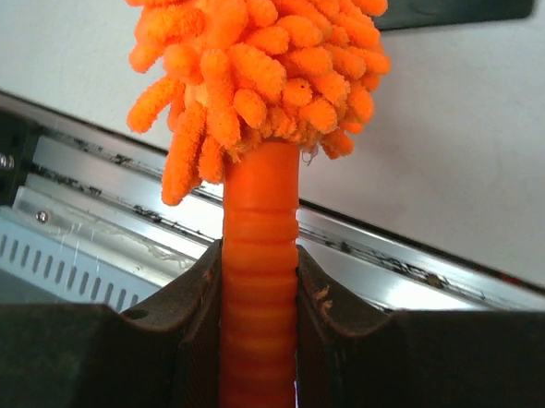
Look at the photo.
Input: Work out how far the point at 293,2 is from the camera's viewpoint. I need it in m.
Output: Roughly 0.103 m.
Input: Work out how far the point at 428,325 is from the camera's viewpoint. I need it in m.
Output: Roughly 0.034 m.
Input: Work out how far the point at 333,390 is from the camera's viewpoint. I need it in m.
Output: Roughly 0.060 m.
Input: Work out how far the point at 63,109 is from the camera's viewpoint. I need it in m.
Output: Roughly 0.272 m.
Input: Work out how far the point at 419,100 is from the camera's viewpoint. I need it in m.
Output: Roughly 0.228 m.
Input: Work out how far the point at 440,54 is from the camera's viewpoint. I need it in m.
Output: Roughly 0.226 m.
